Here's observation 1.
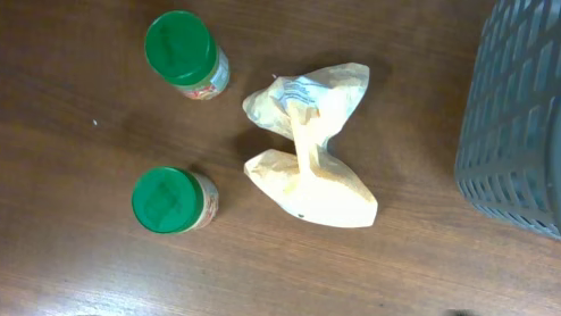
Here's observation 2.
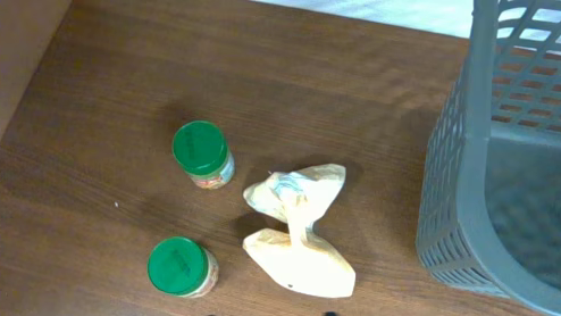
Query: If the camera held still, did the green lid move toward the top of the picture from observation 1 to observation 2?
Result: No.
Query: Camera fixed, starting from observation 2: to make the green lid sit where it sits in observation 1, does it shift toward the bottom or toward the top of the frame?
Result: Toward the top.
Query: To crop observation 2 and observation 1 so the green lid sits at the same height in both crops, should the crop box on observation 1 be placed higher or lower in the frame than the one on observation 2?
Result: Higher.
